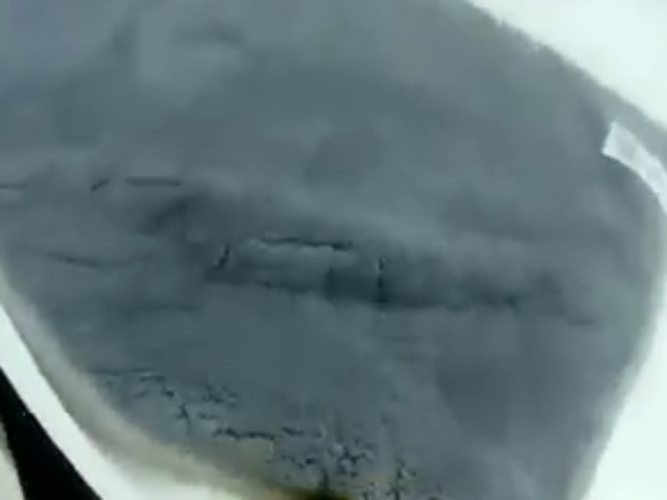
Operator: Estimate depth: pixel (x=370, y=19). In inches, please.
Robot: Its depth is about 10.1 in.
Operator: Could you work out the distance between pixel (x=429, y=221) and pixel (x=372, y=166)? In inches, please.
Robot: My estimate is 1.2 in.
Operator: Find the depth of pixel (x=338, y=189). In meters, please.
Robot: Looks like 0.174 m.
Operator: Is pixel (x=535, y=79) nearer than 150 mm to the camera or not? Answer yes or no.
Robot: no
